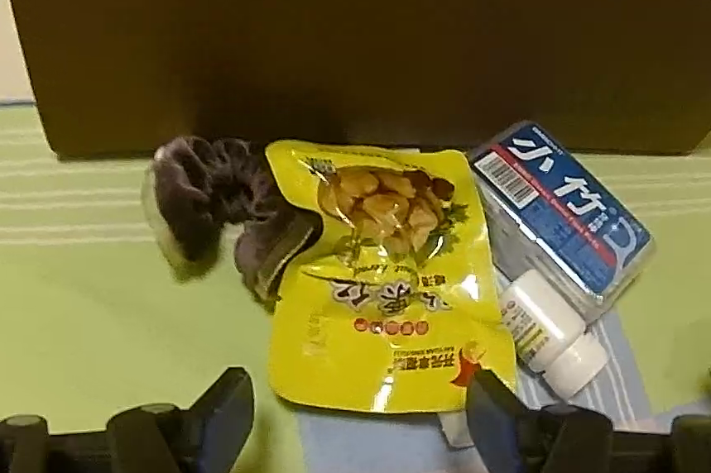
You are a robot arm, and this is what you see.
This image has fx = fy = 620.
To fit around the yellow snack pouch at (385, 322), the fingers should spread 0.074 metres.
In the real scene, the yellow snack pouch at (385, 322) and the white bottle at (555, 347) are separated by 0.065 metres, point to point.
